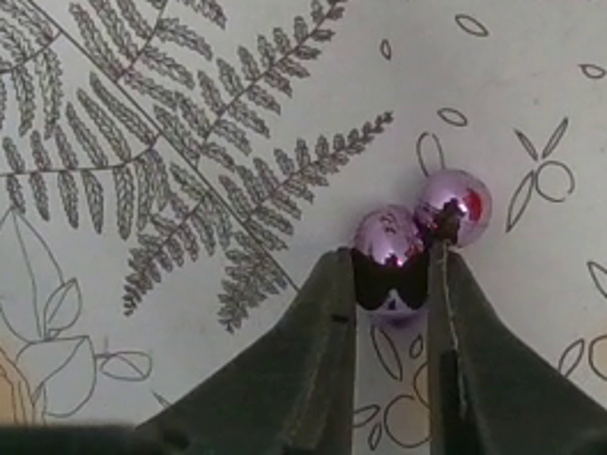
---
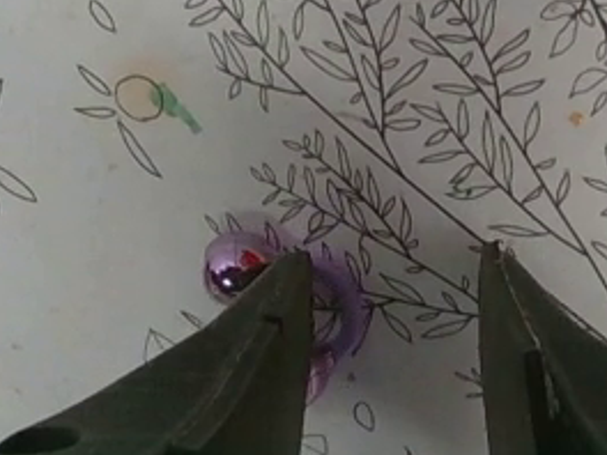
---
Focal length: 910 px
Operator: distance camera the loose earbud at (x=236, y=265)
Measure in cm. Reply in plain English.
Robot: About 16.1 centimetres from the camera.
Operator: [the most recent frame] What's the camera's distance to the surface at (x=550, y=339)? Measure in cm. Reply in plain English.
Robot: Somewhere near 10.1 centimetres.
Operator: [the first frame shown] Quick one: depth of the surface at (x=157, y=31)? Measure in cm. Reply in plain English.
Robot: Roughly 15.8 centimetres from the viewpoint.
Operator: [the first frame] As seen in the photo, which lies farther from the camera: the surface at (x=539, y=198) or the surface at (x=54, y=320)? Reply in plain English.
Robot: The surface at (x=54, y=320).
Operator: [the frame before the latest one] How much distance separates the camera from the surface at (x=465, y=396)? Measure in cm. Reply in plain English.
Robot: I'd say 8.8 centimetres.
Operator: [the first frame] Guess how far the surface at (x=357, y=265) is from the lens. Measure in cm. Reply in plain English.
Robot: I'd estimate 15.5 centimetres.
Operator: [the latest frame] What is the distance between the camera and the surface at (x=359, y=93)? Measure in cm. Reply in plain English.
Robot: Close to 14.4 centimetres.
